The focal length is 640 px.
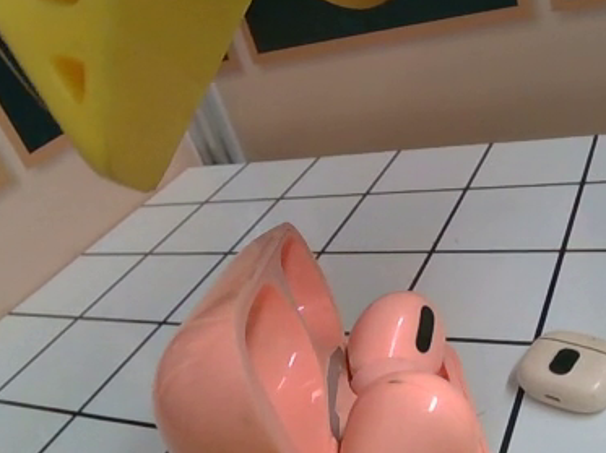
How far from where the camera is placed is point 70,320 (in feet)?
1.915

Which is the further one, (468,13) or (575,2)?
(468,13)

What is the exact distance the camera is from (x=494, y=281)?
43.2 centimetres

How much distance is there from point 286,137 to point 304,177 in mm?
143

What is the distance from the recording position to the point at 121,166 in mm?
96

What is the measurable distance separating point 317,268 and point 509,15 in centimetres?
59.3

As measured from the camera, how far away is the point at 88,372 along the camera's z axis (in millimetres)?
502

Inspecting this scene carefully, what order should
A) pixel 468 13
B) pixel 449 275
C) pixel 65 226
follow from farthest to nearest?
pixel 65 226 → pixel 468 13 → pixel 449 275

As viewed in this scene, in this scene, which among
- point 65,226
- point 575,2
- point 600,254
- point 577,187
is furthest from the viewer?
point 65,226

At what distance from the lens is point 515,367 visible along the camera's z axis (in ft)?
1.164

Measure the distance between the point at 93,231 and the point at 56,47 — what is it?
0.669m

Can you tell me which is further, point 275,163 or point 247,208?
point 275,163

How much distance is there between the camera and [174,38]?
0.326ft

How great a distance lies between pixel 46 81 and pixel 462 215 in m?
0.464

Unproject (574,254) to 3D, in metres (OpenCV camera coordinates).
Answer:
(0.189, 0.018, 0.430)

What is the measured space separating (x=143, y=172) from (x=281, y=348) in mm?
40

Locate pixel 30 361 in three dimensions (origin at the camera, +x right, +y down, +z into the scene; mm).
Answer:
(-222, 112, 547)

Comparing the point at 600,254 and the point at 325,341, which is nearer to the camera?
the point at 325,341

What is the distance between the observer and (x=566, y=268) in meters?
0.418

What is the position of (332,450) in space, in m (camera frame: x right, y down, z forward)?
(0.003, 0.024, 0.068)

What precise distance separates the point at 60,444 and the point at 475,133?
503 millimetres

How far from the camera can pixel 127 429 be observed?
16.68 inches

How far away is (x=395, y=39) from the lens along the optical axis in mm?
696
